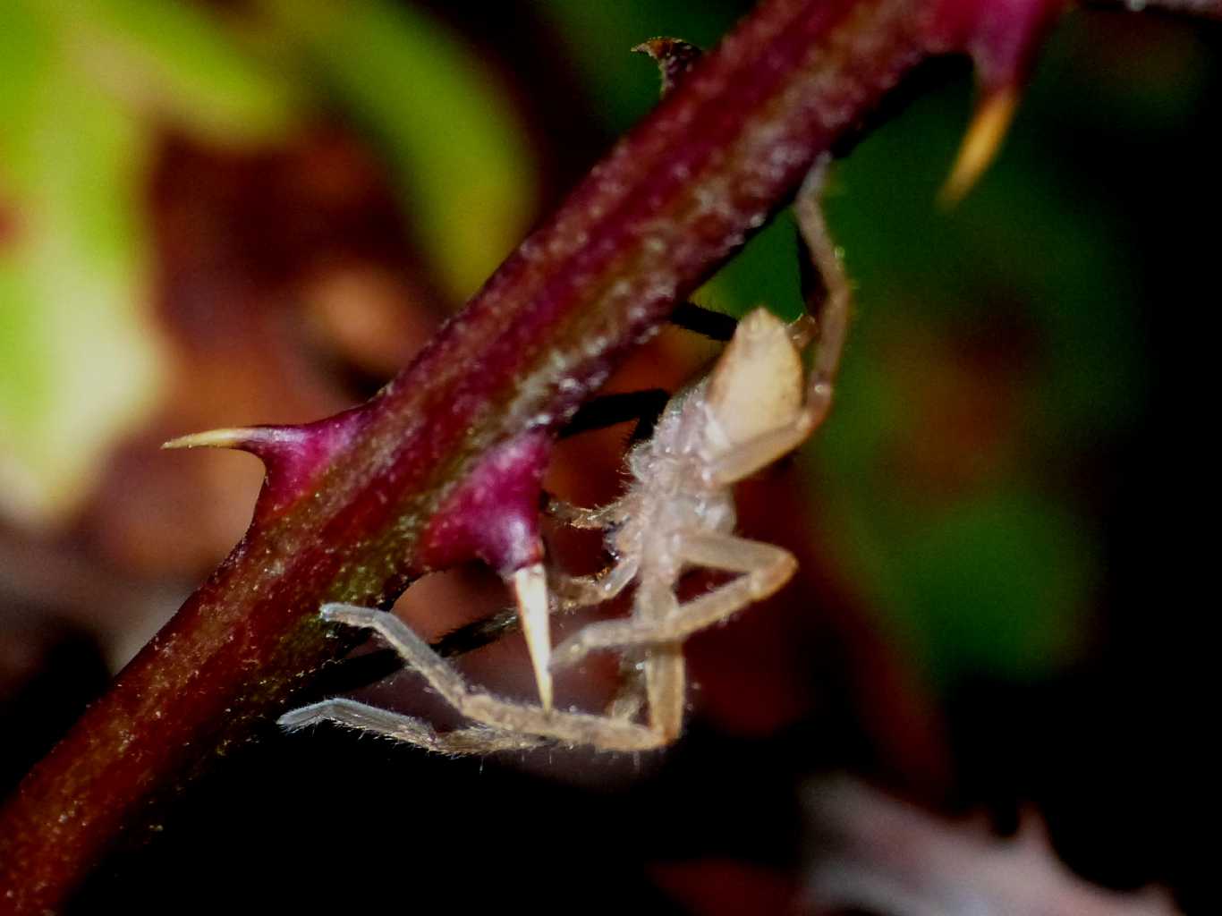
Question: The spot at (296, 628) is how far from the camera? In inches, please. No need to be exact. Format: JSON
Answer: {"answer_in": 2}

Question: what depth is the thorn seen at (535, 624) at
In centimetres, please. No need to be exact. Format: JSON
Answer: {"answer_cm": 4}

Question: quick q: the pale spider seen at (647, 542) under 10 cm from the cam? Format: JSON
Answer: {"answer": true}

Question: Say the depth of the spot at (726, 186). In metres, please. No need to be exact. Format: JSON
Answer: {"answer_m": 0.04}

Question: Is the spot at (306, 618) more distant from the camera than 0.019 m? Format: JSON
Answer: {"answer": true}

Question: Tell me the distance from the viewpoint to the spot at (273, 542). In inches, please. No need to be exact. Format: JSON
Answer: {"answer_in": 2}

